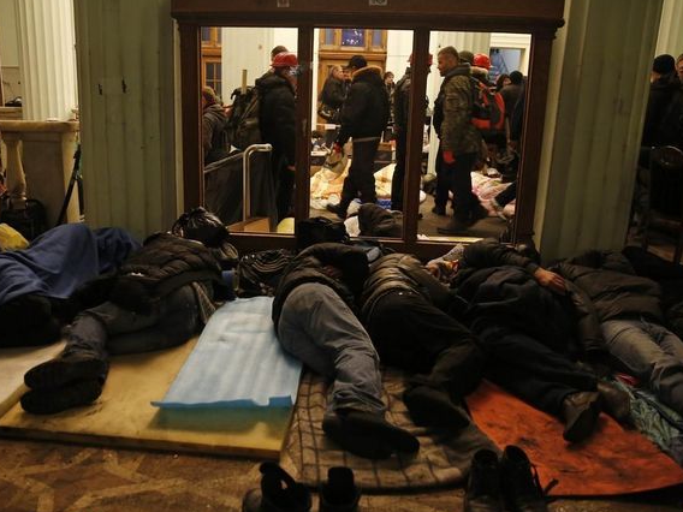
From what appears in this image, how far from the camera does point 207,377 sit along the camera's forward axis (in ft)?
8.36

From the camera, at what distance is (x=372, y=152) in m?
5.75

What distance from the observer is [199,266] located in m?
3.15

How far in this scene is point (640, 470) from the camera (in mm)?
2136

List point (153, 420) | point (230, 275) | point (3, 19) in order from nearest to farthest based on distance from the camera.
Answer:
point (153, 420) → point (230, 275) → point (3, 19)

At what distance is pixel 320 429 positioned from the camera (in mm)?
2321

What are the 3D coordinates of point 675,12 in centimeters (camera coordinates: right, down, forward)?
(411, -300, 759)

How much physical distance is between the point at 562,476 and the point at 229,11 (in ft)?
11.1

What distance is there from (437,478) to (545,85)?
119 inches

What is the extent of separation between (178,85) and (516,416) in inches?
122

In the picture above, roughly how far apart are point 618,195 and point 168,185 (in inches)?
120

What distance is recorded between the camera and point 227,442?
86.2 inches

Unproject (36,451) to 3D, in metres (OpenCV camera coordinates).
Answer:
(-1.07, 0.69, 2.16)

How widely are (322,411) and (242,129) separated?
10.9 ft

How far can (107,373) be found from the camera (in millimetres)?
2635

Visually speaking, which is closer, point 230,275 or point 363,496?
point 363,496

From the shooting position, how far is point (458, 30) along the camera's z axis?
164 inches

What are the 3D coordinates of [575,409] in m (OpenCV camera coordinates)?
(0.89, 0.59, 2.36)

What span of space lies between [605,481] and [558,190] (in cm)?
249

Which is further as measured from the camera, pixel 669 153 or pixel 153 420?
pixel 669 153

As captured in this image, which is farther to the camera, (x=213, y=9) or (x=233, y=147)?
(x=233, y=147)

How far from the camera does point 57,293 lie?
317cm

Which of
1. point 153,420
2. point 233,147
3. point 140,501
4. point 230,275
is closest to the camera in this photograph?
point 140,501
